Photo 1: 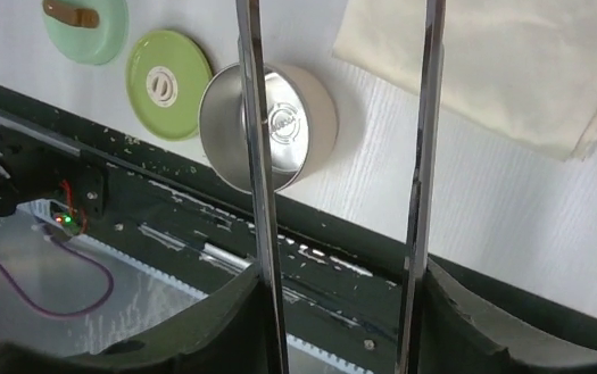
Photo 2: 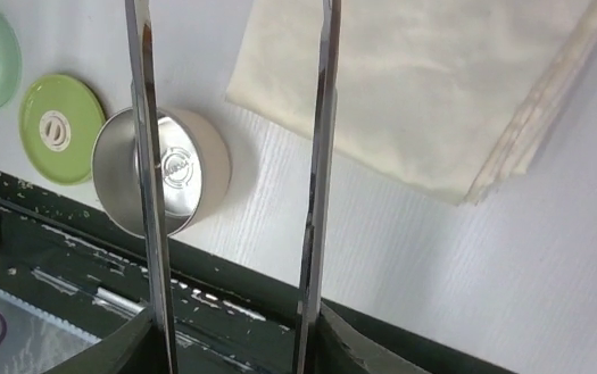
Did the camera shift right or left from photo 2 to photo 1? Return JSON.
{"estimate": "left"}

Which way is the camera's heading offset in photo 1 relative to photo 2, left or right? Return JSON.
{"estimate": "left"}

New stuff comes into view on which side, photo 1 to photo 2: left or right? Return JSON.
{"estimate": "right"}

